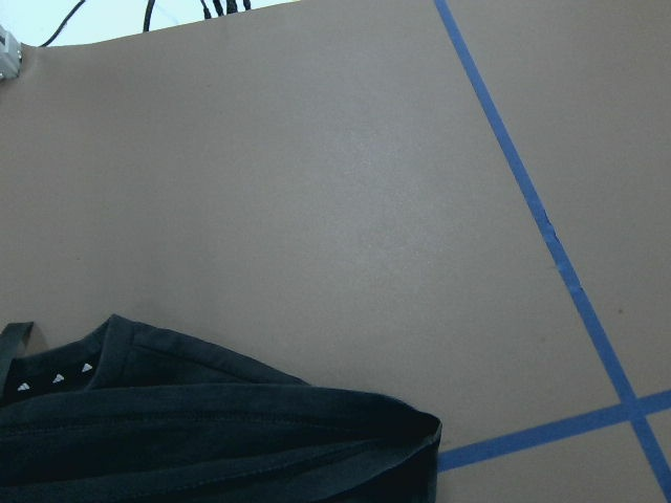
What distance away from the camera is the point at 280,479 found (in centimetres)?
27.4

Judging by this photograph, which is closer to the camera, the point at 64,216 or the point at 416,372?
the point at 416,372

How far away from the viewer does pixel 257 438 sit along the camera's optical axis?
0.28m

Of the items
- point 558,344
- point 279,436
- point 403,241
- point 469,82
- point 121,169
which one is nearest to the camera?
point 279,436

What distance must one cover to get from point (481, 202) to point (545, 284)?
72 mm

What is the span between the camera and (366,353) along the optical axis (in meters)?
0.31

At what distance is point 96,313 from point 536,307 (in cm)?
29.0

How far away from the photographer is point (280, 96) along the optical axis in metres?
0.40

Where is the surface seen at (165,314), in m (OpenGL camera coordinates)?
(-0.114, -0.043, -0.323)

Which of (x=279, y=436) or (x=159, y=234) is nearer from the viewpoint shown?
(x=279, y=436)

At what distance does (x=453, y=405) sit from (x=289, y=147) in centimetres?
22.0

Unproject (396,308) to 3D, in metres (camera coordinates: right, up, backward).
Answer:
(0.039, -0.038, -0.318)

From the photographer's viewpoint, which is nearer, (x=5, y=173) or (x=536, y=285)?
(x=536, y=285)

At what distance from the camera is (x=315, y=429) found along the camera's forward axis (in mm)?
280

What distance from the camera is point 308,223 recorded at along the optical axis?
347 millimetres

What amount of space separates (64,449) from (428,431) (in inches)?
8.40

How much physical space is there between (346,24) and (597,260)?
11.23 inches

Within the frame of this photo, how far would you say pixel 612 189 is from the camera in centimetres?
34.8

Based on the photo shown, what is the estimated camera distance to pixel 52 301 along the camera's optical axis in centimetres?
33.0

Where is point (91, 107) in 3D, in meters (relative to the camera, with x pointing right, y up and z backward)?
(-0.202, 0.118, -0.399)

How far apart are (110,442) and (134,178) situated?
0.19 metres

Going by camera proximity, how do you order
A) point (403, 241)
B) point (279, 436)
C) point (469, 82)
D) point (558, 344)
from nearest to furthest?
point (279, 436), point (558, 344), point (403, 241), point (469, 82)

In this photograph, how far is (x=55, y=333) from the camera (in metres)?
0.32
